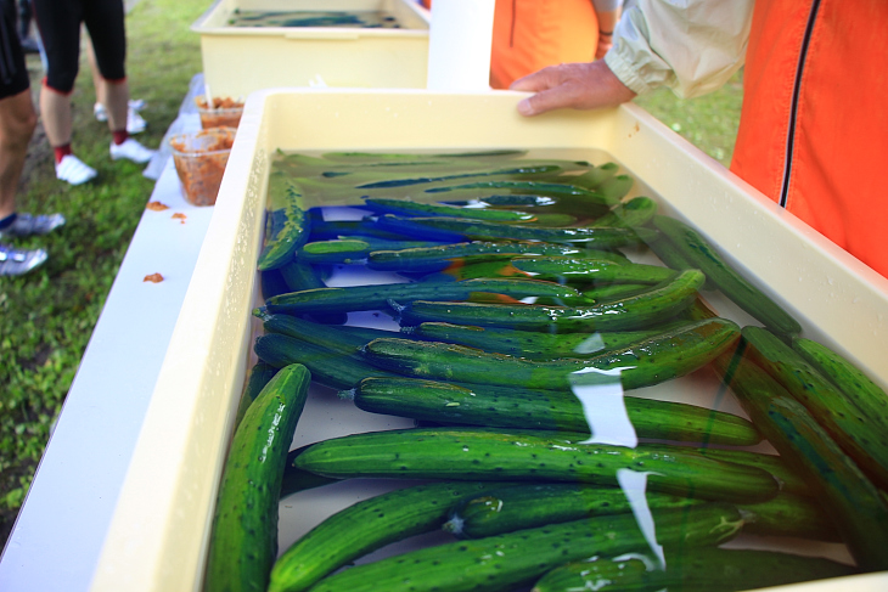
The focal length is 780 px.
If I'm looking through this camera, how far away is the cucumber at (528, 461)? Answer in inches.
~13.3 inches.
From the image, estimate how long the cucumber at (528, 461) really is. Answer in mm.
~205 millimetres.
